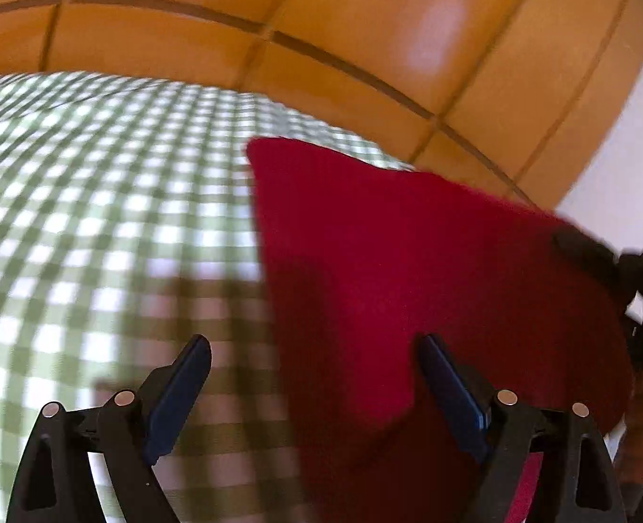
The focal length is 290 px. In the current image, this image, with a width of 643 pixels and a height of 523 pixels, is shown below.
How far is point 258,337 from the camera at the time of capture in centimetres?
15.0

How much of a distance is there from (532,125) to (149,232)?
0.830 metres

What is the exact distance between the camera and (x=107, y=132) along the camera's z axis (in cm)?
20.7

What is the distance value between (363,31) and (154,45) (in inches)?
12.86

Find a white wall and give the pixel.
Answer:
[624, 134]

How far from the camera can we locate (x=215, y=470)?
9.0 centimetres

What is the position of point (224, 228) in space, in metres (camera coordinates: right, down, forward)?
(-0.069, -0.023, 0.197)

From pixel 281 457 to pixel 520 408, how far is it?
100mm

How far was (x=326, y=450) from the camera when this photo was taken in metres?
0.113

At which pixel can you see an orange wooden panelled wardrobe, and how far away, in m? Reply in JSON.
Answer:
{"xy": [317, 16], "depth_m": 0.318}

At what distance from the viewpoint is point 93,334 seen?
100 millimetres

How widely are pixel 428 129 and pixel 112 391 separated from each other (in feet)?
2.032

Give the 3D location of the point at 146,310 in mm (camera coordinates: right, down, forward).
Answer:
(-88, 25, 126)

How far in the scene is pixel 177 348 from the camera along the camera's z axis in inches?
4.78

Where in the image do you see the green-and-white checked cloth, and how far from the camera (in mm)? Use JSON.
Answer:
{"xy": [80, 210], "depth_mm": 138}

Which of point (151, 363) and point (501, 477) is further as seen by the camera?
point (151, 363)

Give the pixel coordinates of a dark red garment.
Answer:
[411,286]

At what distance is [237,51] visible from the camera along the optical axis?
34.5cm

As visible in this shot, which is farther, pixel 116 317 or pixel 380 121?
pixel 380 121

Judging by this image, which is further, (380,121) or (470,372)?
(380,121)

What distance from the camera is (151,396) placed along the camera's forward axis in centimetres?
6.7
